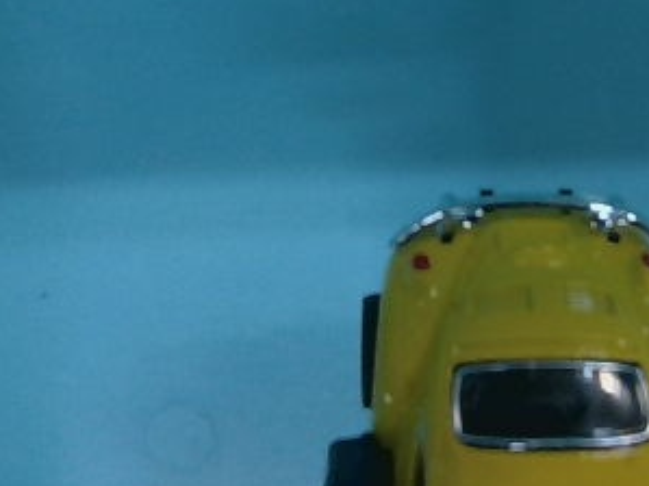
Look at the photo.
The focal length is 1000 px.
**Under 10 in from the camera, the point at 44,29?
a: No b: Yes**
b

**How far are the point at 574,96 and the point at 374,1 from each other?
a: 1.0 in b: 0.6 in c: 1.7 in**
c

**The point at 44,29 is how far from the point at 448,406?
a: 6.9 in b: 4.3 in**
b

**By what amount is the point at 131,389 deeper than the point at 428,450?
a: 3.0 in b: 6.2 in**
a

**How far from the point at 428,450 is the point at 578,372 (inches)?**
0.9 in

